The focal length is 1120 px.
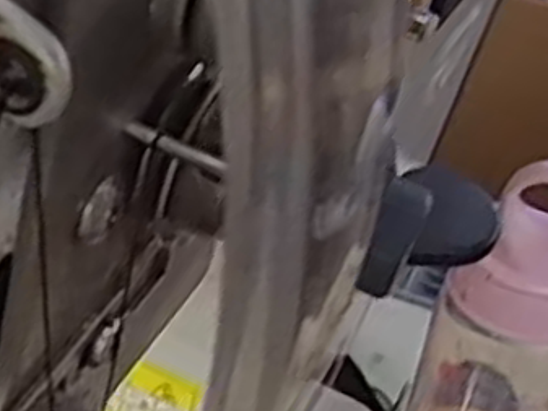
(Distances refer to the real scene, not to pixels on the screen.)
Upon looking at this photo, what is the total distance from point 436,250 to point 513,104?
100.7 cm

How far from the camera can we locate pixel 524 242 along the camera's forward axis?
463 millimetres

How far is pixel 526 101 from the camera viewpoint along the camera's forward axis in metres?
1.373

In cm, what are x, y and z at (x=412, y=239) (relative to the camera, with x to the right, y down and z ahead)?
(4.9, 1.2, 40.3)

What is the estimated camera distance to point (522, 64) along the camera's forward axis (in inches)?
51.68

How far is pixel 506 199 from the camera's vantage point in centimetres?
46.2

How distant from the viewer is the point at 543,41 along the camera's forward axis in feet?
4.217

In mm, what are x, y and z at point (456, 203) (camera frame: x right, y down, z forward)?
(66, -1, 413)

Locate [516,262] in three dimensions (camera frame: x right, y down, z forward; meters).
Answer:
(0.098, 0.023, 0.463)

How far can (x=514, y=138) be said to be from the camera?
142.6 centimetres

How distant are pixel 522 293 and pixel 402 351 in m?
0.200

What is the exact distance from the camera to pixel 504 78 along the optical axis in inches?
52.48

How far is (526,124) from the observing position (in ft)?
4.648

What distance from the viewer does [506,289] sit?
46.2cm
